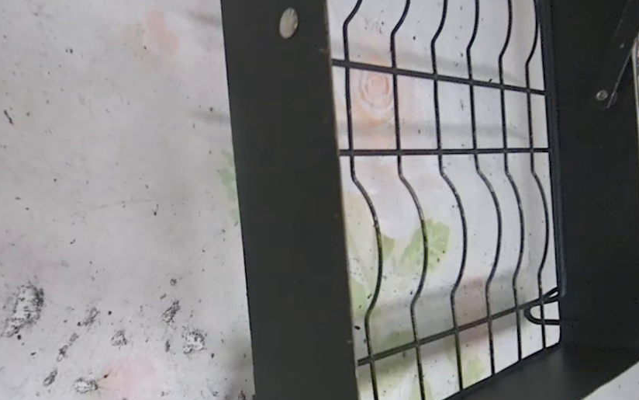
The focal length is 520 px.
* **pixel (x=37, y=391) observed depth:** 15.6 centimetres
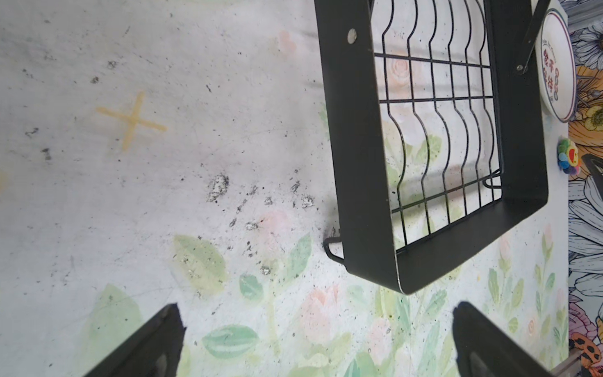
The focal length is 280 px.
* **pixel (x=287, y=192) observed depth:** 21.0 centimetres
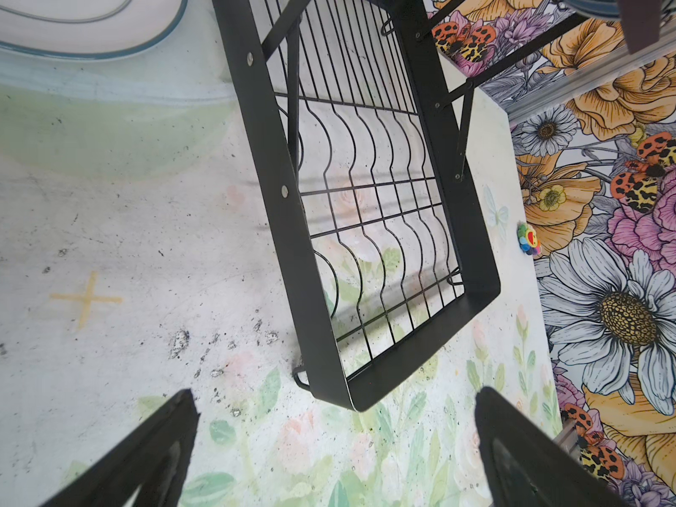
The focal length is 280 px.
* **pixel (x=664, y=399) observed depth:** 55.9 centimetres
